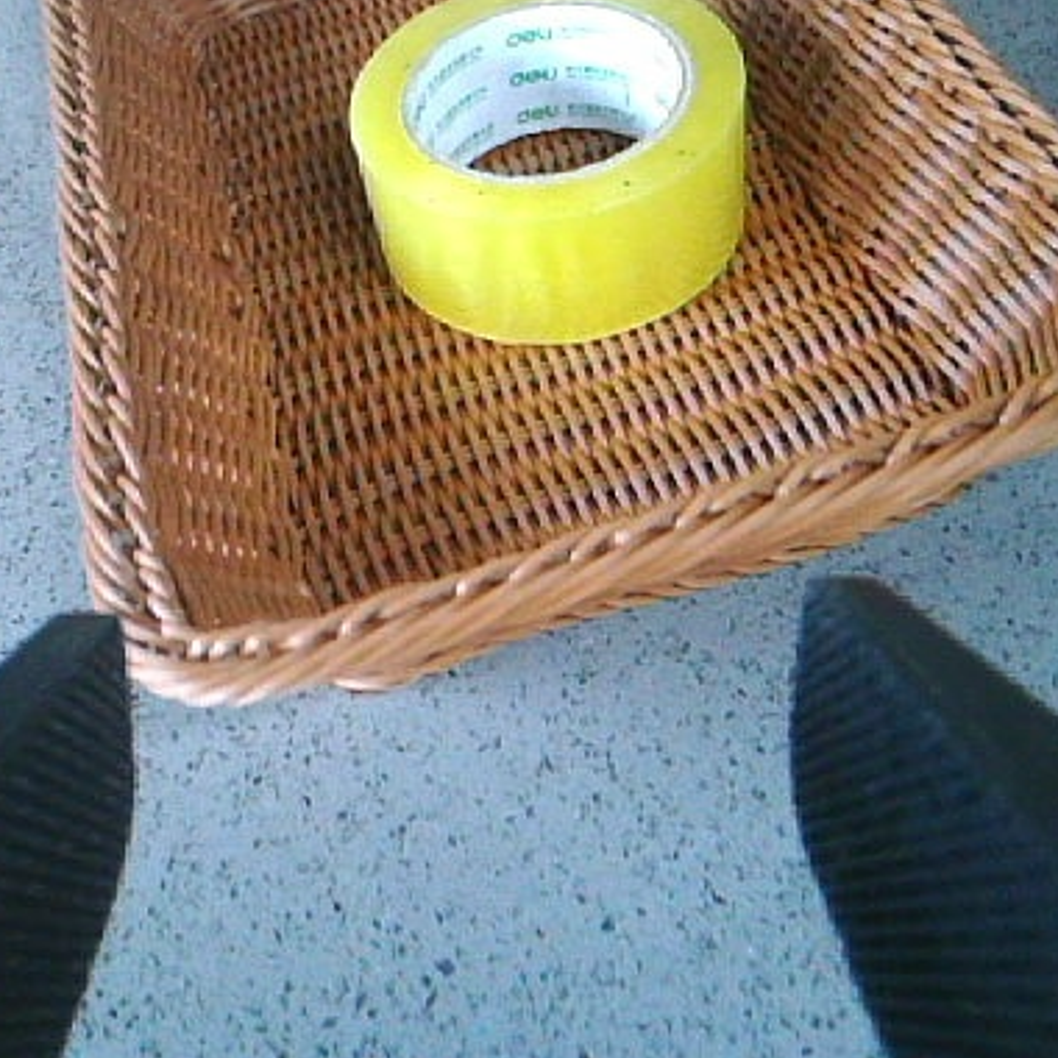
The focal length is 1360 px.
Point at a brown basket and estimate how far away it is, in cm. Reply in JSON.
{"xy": [338, 491], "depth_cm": 35.7}
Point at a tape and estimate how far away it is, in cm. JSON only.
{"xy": [586, 254], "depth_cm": 34.8}
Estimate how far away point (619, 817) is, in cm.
30.0
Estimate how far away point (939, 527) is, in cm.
33.4
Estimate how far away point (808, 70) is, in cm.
40.3
